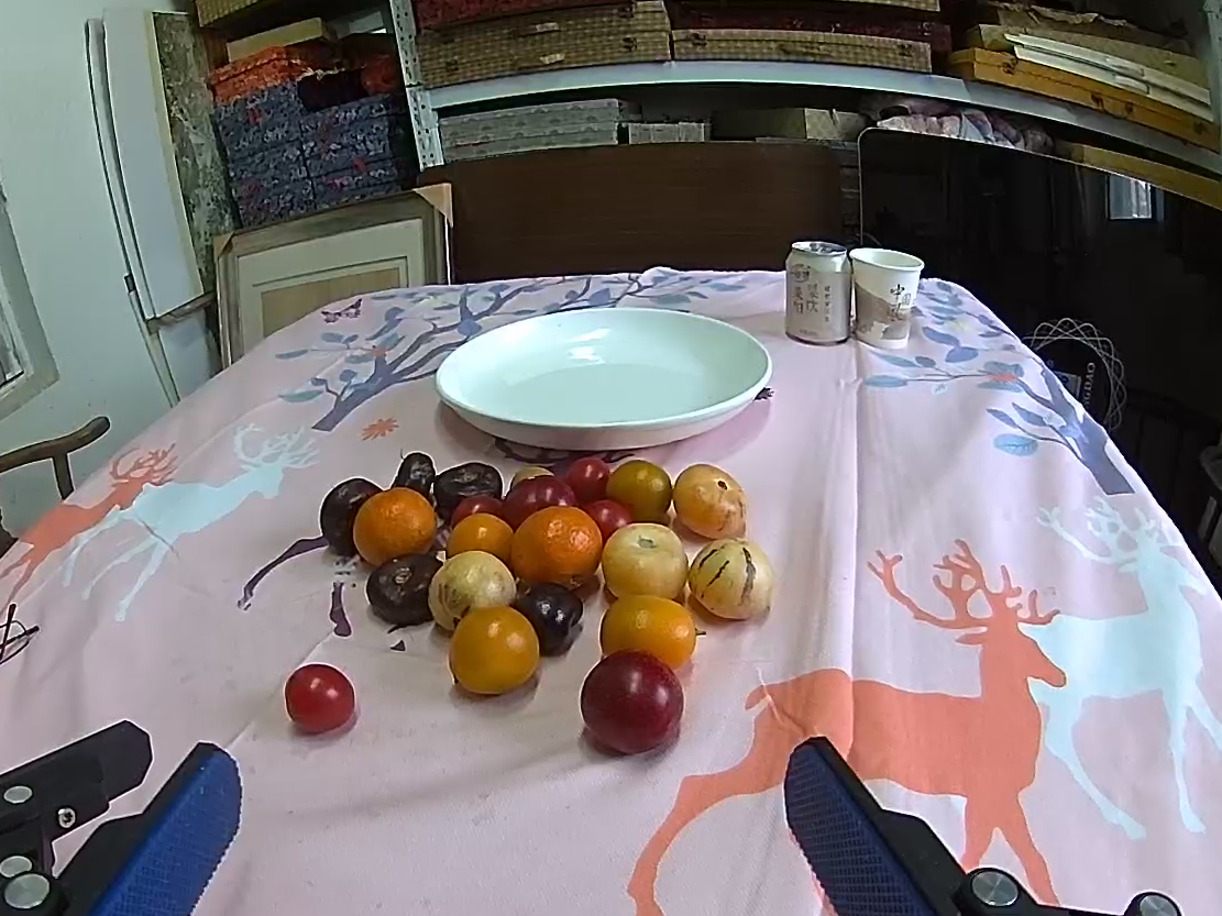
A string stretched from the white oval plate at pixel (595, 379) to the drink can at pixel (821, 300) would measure 23.3 centimeters.
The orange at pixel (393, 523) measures 4.6 centimeters across.
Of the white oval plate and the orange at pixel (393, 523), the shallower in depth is the orange.
